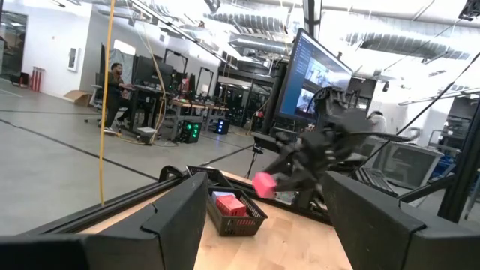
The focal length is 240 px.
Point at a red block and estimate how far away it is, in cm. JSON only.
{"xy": [232, 208], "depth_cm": 52.9}
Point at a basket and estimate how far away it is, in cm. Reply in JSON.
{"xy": [234, 226], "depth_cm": 51.2}
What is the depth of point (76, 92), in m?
5.930
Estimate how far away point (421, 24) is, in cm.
410.8
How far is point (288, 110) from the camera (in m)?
1.222
